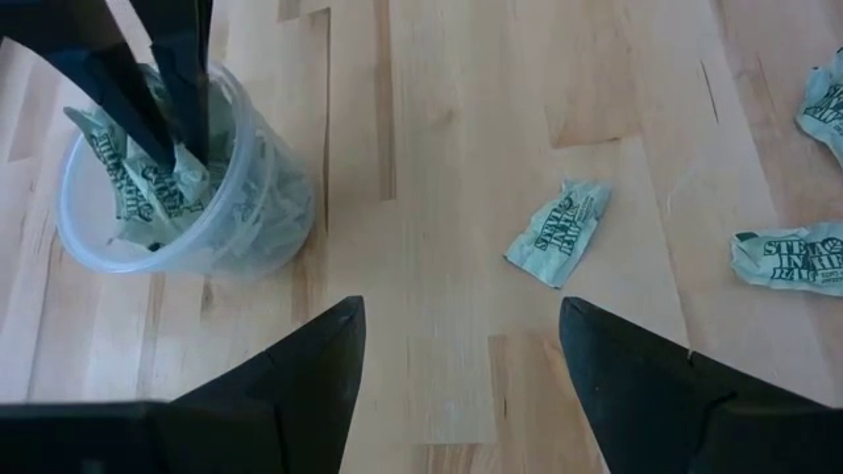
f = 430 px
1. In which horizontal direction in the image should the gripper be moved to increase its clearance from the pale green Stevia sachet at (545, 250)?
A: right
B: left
B: left
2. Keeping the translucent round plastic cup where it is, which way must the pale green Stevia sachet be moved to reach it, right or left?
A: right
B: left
B: left
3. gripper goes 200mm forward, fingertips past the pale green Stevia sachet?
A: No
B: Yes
B: Yes
